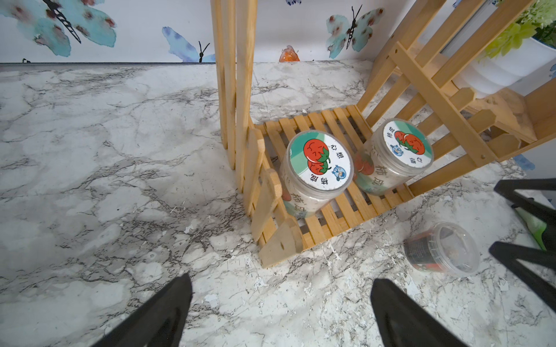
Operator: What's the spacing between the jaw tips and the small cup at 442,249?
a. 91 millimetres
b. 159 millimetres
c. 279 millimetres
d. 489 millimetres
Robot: c. 279 millimetres
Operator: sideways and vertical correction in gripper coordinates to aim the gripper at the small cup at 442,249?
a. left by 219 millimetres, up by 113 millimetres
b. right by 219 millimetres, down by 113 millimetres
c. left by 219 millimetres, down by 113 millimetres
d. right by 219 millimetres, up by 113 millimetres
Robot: b. right by 219 millimetres, down by 113 millimetres
